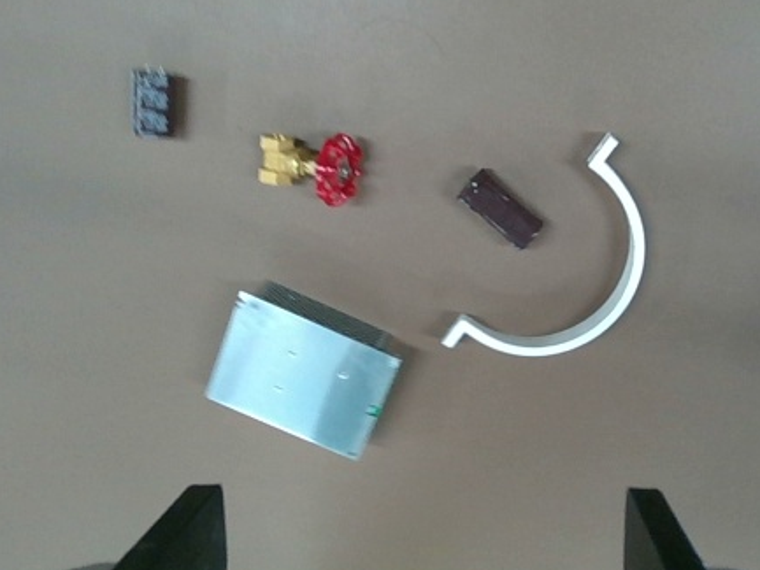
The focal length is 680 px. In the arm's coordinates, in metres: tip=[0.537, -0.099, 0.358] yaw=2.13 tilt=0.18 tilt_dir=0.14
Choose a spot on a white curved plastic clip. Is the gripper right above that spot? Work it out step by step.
White curved plastic clip: pixel (518, 346)
Where the gripper would land: (488, 228)
Error right in the picture: about 0.023 m
Error up in the picture: about -0.088 m
Picture right, in the arm's axes = (cos(yaw), sin(yaw)) = (cos(2.13), sin(2.13)) = (-0.531, 0.848)
Picture up, in the arm's axes = (-sin(yaw), cos(yaw)) = (-0.848, -0.531)
Move = error right * picture right + error up * picture up = 0.023 * (-0.531, 0.848) + (-0.088) * (-0.848, -0.531) = (0.062, 0.066) m
New position = tip + move = (0.537, -0.099) + (0.062, 0.066) = (0.599, -0.033) m
Distance to move = sqrt(0.062^2 + 0.066^2) = 0.091 m
Lined up (within 0.02 m)? 0.091 >= 0.02, so no
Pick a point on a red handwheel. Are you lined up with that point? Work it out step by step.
Red handwheel: pixel (339, 171)
Where the gripper would land: (488, 228)
Error right in the picture: about -0.103 m
Error up in the picture: about 0.049 m
Picture right, in the arm's axes = (cos(yaw), sin(yaw)) = (cos(2.13), sin(2.13)) = (-0.531, 0.848)
Picture up, in the arm's axes = (-sin(yaw), cos(yaw)) = (-0.848, -0.531)
Move = error right * picture right + error up * picture up = -0.103 * (-0.531, 0.848) + 0.049 * (-0.848, -0.531) = (0.013, -0.113) m
New position = tip + move = (0.537, -0.099) + (0.013, -0.113) = (0.550, -0.212) m
Distance to move = sqrt(0.013^2 + (-0.113)^2) = 0.114 m
Lined up (within 0.02 m)? 0.114 >= 0.02, so no
